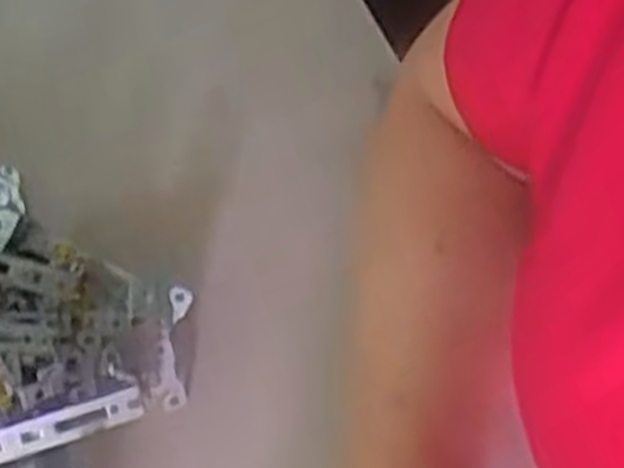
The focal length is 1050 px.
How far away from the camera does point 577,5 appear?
1.038 ft

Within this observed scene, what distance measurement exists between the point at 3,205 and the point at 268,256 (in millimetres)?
131

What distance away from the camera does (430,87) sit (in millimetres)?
475

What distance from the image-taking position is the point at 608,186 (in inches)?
11.99

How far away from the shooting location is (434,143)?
467mm

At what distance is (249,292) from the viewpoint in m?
0.517

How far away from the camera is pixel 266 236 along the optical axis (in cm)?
52.1

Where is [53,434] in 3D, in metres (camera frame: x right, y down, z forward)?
(-0.108, 0.083, 0.433)

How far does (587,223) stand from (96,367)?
237 millimetres

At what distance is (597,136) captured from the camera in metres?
0.310

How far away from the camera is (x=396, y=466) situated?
1.289 feet

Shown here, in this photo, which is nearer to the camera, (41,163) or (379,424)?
(379,424)

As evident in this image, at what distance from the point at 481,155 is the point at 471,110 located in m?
0.032

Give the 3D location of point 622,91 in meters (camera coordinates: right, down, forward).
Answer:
(0.087, -0.040, 0.300)

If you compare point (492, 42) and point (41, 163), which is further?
point (41, 163)

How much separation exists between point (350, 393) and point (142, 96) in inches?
10.25

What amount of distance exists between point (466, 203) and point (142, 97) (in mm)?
240

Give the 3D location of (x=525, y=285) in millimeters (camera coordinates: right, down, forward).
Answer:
(69, 16, 343)

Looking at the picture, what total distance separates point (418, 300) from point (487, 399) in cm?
5.0

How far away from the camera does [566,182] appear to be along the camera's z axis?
1.056 feet
